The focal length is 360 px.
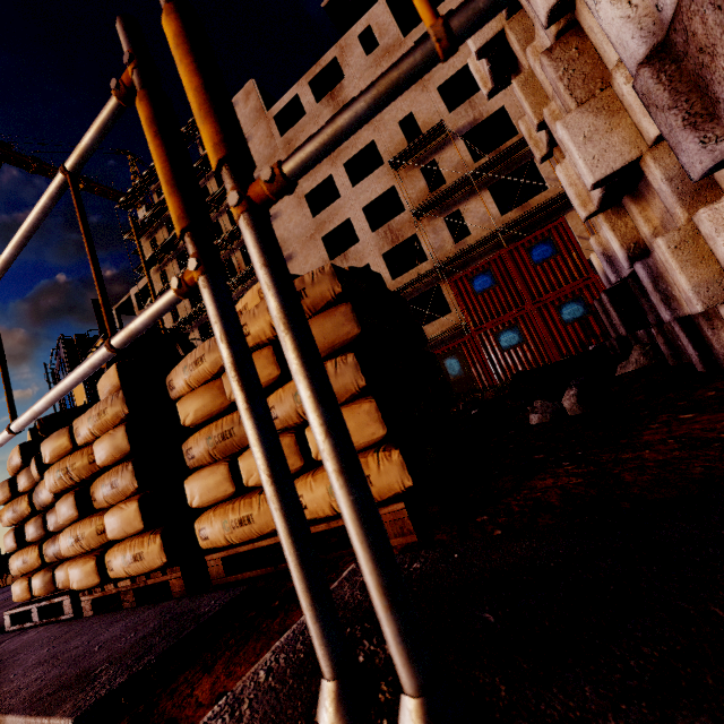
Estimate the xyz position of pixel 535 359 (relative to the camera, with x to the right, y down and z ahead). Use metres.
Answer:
(6.94, -0.11, 14.47)

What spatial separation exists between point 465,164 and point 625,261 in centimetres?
2298

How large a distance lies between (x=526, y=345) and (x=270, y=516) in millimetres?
14812

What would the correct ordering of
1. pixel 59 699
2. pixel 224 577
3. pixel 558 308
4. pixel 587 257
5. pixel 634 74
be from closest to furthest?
pixel 59 699 → pixel 634 74 → pixel 224 577 → pixel 558 308 → pixel 587 257

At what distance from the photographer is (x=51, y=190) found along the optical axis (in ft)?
3.19

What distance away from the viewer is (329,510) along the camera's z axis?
148cm

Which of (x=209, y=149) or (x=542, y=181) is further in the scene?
(x=542, y=181)

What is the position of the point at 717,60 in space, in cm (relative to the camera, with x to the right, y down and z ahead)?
(86, -73, 88)

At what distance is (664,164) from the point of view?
5.33ft

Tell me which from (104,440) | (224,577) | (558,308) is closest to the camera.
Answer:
(224,577)

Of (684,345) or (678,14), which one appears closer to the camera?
(678,14)

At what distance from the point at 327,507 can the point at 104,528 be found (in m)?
1.51

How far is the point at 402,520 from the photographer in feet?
4.33

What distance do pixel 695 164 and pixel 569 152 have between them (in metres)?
0.96

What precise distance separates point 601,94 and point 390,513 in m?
2.16

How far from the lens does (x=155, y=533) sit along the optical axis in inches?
75.2

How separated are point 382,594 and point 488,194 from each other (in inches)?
1026

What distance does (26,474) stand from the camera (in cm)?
286

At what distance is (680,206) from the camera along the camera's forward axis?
1.60m

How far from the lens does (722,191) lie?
1.45 metres

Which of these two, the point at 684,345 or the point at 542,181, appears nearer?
the point at 684,345

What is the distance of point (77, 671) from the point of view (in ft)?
3.94

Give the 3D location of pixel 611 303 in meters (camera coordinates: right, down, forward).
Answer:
(1.89, -0.44, 2.75)
